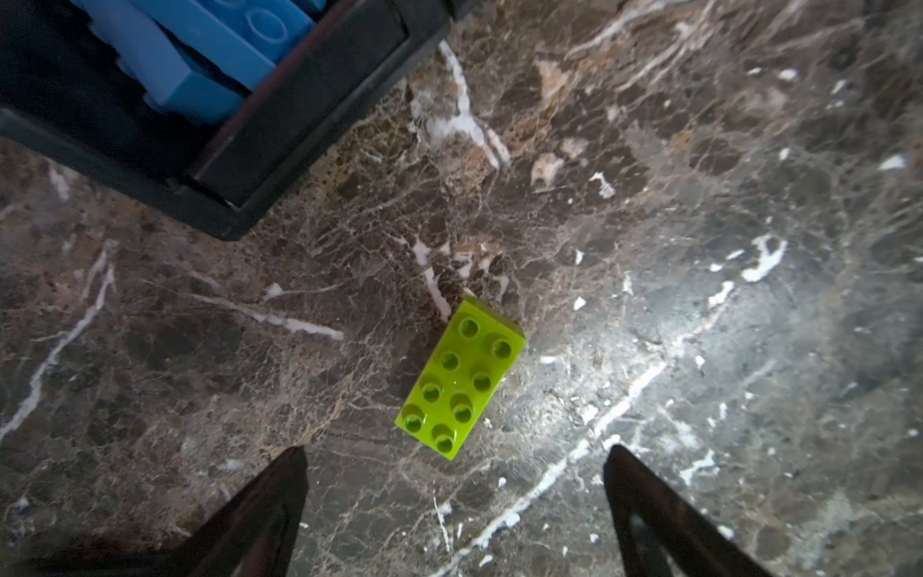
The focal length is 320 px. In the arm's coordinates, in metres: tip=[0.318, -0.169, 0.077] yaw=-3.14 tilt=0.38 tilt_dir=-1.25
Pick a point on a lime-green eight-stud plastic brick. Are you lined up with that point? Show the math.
Lime-green eight-stud plastic brick: at (462, 376)
Going straight down, the gripper lands at: (462, 390)
Gap right in the picture ≈ 0.000 m
Gap up in the picture ≈ 0.006 m
Picture right, in the arm's axes = (cos(yaw), sin(yaw)) = (cos(-3.14), sin(-3.14)) = (-1.000, -0.002)
Picture up, in the arm's axes = (-sin(yaw), cos(yaw)) = (0.002, -1.000)
Move = gap right × picture right + gap up × picture up = 0.000 × (-1.000, -0.002) + 0.006 × (0.002, -1.000) = (0.000, -0.006) m
Goal = tip + move = (0.318, -0.169) + (0.000, -0.006) = (0.318, -0.175) m
Length of the move = √(0.000² + (-0.006)²) = 0.006 m
Lined up (within 0.02 m)? 0.006 < 0.02, so yes
